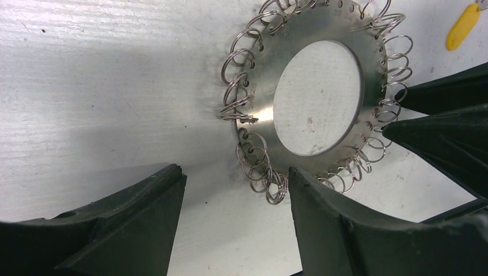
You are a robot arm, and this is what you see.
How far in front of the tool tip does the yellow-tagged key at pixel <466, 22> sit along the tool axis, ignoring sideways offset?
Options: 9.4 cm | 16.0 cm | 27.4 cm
16.0 cm
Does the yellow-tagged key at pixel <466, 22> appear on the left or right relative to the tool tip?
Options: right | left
right
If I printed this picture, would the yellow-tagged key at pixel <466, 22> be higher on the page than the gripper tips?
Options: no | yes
yes
